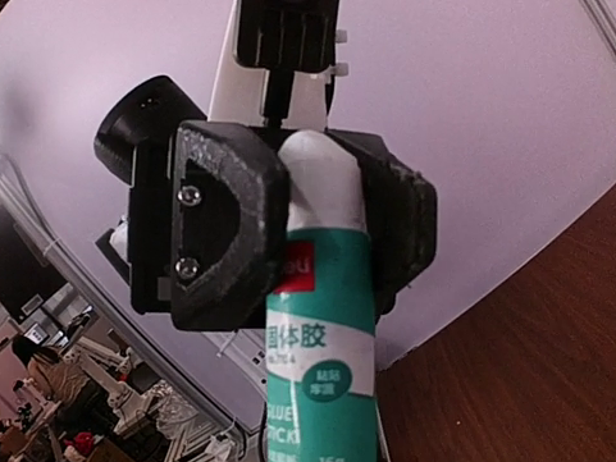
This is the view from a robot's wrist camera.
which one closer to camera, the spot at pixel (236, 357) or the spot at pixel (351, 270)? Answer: The spot at pixel (351, 270).
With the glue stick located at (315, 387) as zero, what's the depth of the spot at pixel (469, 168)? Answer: Approx. 0.591 m.
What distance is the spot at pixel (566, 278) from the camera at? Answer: Approx. 0.546 m.
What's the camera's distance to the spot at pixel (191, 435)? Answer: Approx. 0.931 m.
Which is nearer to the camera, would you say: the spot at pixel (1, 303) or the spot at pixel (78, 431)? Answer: The spot at pixel (1, 303).
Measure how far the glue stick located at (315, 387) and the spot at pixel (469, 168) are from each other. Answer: Approx. 0.659 m.
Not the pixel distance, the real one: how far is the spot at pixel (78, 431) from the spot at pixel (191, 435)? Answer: Approx. 2.595 m.
